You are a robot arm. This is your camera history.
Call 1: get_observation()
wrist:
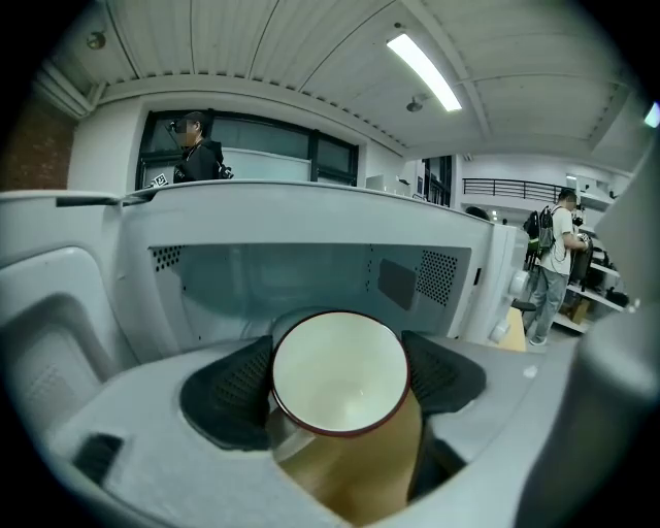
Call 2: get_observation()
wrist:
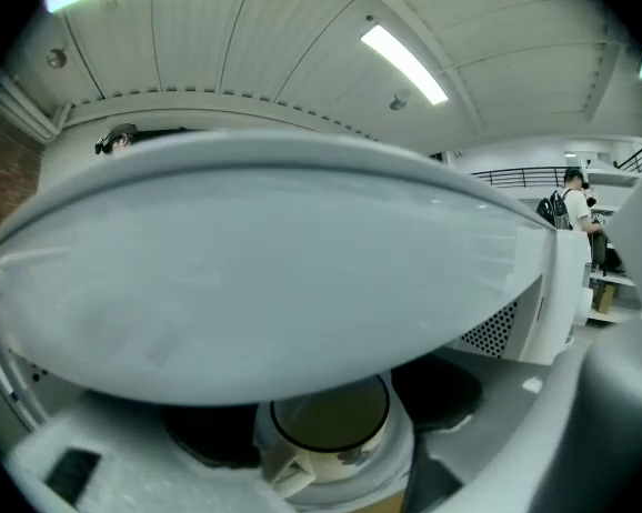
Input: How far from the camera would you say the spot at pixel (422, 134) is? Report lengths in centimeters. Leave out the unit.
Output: 222.0
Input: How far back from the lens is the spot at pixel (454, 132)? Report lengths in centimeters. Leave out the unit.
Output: 195.4
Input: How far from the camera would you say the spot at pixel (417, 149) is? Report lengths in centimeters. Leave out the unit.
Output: 267.0
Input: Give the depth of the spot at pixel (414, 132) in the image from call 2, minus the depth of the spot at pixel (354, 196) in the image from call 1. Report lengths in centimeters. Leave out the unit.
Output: 212.8
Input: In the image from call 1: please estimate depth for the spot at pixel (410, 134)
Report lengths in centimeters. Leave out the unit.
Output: 228.1
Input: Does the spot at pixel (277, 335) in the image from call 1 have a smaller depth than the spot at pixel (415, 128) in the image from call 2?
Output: yes
